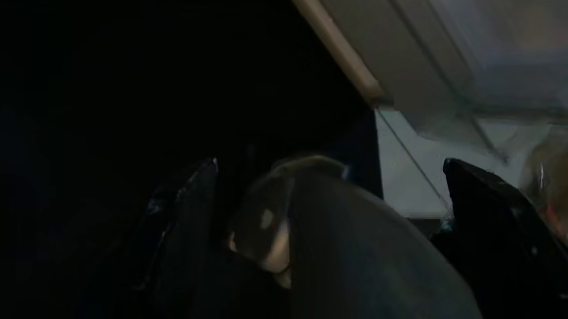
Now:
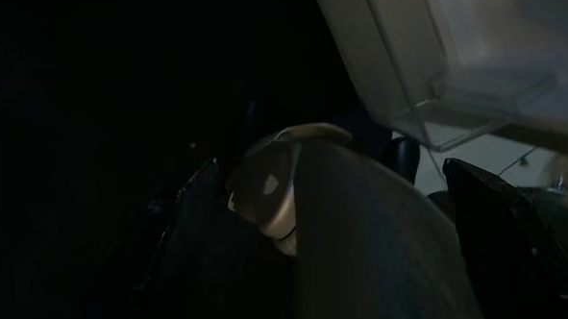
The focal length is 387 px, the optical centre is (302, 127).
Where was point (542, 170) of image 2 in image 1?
[524, 165]
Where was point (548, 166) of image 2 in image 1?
[529, 160]
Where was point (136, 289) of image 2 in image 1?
on the gripper
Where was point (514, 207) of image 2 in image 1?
on the gripper
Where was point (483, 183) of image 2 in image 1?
on the gripper
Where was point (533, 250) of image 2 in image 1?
on the gripper
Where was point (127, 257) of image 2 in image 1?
on the gripper
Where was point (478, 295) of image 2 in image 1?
on the gripper
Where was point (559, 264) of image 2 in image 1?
on the gripper
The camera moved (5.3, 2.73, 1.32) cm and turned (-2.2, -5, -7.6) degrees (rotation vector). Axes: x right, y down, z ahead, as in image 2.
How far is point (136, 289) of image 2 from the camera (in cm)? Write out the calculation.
Same point in image 1: it moves with the camera, so can't triangulate
Depth ≈ 6.5 cm
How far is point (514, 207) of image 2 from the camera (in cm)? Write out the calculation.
Same point in image 1: it moves with the camera, so can't triangulate
Depth ≈ 8.0 cm
